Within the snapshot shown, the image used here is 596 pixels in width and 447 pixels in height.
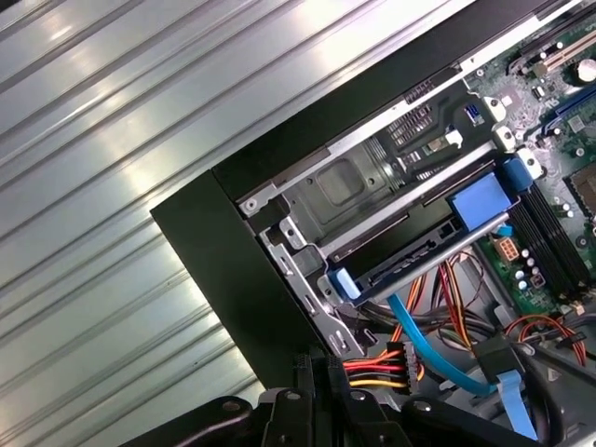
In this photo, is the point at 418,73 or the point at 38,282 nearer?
the point at 418,73

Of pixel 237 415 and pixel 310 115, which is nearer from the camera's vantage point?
pixel 237 415

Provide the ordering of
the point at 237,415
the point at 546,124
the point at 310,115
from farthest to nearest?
1. the point at 546,124
2. the point at 310,115
3. the point at 237,415

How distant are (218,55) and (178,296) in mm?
231

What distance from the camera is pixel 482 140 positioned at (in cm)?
19.9

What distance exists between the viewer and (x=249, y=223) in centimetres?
17.7

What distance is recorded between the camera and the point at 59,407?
13.67 inches

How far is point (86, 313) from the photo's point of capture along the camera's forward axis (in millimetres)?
347

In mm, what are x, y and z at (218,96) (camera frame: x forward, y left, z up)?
(346, 75, 124)

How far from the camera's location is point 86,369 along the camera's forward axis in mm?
348

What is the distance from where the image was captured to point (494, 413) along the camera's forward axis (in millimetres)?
339

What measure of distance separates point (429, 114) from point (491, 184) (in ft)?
0.246

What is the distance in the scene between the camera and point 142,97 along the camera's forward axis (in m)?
0.344

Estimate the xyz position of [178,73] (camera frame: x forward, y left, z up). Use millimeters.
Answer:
(344, 113, 146)

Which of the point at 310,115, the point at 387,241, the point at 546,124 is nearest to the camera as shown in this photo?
the point at 310,115

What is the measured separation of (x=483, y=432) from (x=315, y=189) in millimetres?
270

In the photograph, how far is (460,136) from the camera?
223 millimetres

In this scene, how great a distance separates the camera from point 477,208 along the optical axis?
0.190 metres

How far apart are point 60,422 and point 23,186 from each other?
0.745ft

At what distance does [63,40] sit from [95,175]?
12.8 centimetres

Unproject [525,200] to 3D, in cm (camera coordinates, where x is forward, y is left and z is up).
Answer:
(32.6, -20.3, 2.5)

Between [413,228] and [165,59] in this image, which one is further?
[165,59]

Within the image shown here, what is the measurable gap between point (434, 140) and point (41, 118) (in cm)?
34.9
